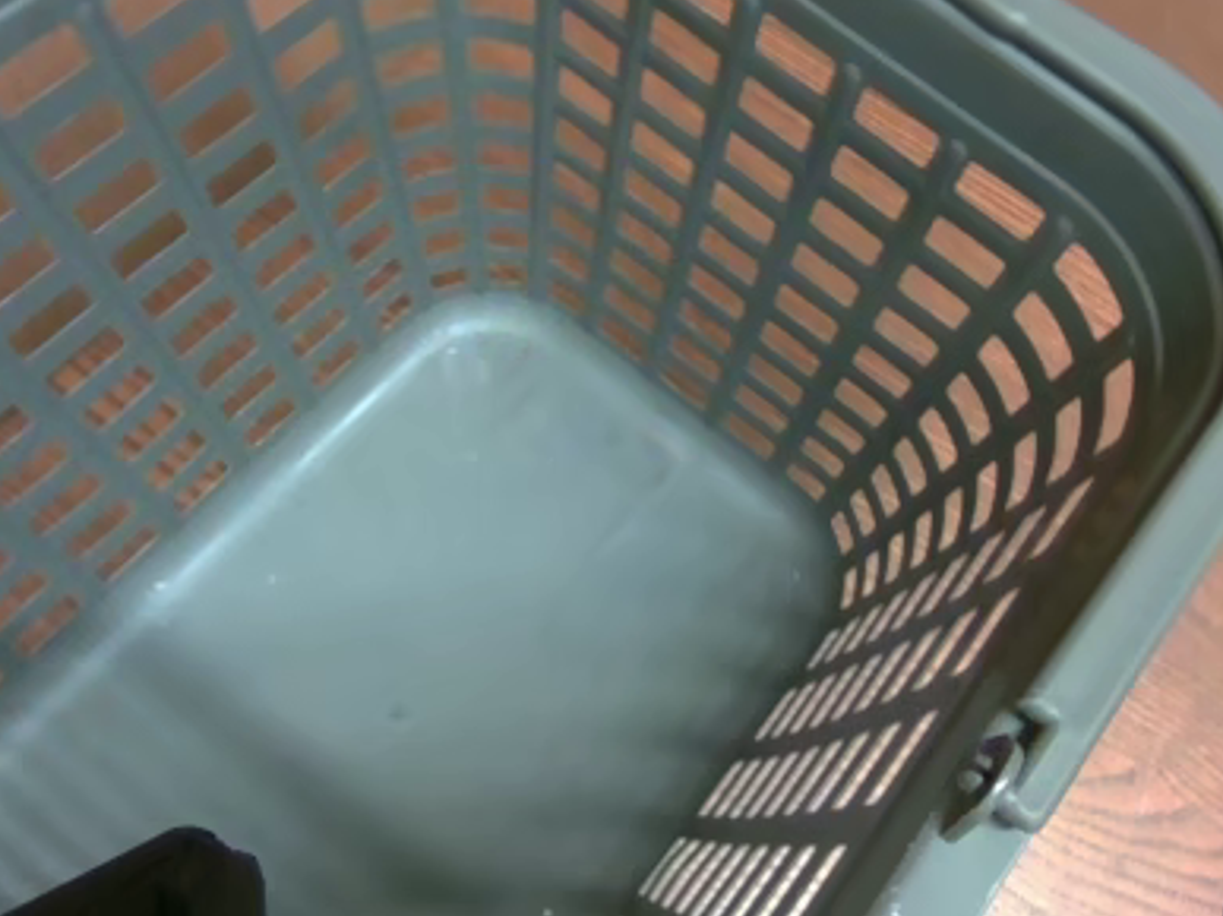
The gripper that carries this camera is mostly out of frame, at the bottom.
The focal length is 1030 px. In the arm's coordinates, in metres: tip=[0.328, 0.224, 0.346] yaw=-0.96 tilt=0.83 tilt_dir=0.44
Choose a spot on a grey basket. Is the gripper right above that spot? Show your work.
Grey basket: at (510, 402)
Going straight down, the gripper lands at: (579, 906)
Offset right in the image ≈ -0.043 m
Offset up in the image ≈ 0.214 m
Image right, in the arm's axes = (cos(yaw), sin(yaw)) = (cos(-0.96), sin(-0.96)) = (0.574, -0.819)
Image up, in the arm's axes = (-sin(yaw), cos(yaw)) = (0.819, 0.574)
Move = offset right * image right + offset up * image up = -0.043 * (0.574, -0.819) + 0.214 * (0.819, 0.574) = (0.151, 0.158) m
Target = tip + move = (0.328, 0.224) + (0.151, 0.158) = (0.479, 0.382) m
Length of the move = sqrt(0.151^2 + 0.158^2) = 0.219 m
Lined up (within 0.02 m)? 0.219 >= 0.02, so no
